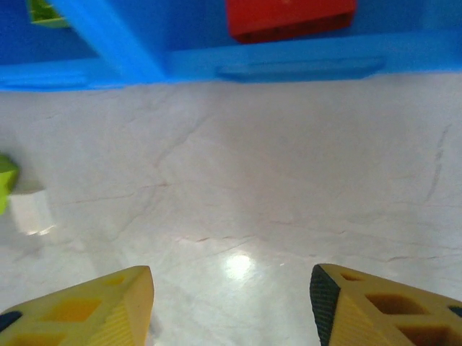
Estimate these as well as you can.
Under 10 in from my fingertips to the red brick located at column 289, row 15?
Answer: yes
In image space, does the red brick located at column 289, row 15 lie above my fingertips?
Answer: yes
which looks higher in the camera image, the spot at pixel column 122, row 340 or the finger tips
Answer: the finger tips
